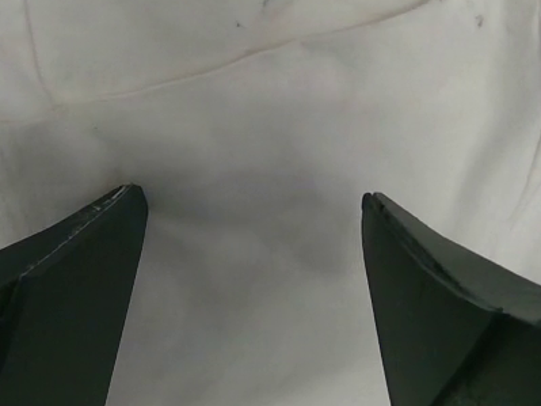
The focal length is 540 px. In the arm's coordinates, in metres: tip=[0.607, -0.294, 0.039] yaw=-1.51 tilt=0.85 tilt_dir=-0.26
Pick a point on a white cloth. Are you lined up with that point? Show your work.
White cloth: pixel (71, 25)
Going straight down, the gripper lands at: (241, 195)
Error right in the image ≈ -0.046 m
Error up in the image ≈ 0.048 m
Image right, in the arm's axes = (cos(yaw), sin(yaw)) = (cos(-1.51), sin(-1.51)) = (0.061, -0.998)
Image up, in the arm's axes = (-sin(yaw), cos(yaw)) = (0.998, 0.061)
Move = error right × image right + error up × image up = -0.046 × (0.061, -0.998) + 0.048 × (0.998, 0.061) = (0.045, 0.049) m
Goal = tip + move = (0.607, -0.294) + (0.045, 0.049) = (0.652, -0.245) m
Distance to move = √(0.045² + 0.049²) = 0.067 m
Lined up (within 0.02 m)? 0.067 ≥ 0.02, so no
